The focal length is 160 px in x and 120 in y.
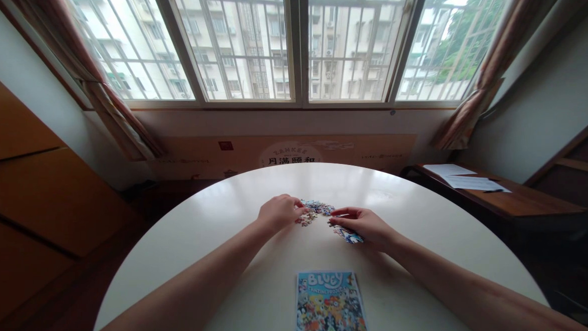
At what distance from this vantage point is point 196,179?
1662 mm

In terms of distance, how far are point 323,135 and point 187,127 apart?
1.090 m

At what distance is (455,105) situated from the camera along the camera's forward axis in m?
1.268

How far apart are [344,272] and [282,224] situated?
0.494 ft

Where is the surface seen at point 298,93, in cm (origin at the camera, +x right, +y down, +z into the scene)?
(3.9, -70.7, 123.1)

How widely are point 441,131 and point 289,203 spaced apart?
175.0 centimetres

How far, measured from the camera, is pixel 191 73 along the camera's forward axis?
3.801 ft

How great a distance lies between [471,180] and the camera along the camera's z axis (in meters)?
1.011

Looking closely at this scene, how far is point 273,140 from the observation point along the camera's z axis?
1411 millimetres

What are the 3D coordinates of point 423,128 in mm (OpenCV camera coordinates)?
(1192, -453, 1396)

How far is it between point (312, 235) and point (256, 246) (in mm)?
129

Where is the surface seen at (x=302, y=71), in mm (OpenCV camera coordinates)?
(67, -859, 1160)

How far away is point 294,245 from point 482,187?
4.429 feet

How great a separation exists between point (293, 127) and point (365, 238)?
4.011 ft

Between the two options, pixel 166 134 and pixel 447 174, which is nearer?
pixel 447 174

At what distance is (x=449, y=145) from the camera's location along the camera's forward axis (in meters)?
1.306

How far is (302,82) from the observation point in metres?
1.203

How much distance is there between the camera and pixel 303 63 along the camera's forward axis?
1.131 metres

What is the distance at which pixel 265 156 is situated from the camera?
1.493 m
